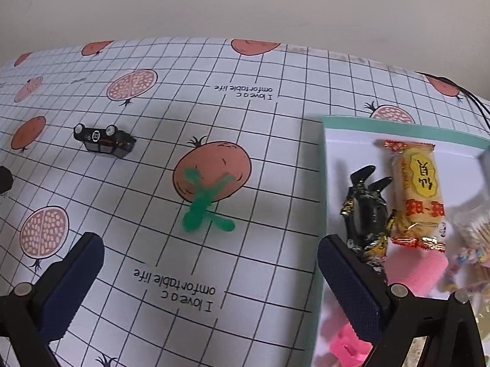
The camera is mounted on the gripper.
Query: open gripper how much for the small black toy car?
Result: 2.7 cm
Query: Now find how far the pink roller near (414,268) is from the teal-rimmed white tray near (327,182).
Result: 10.1 cm
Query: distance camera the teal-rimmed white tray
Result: 17.0 cm
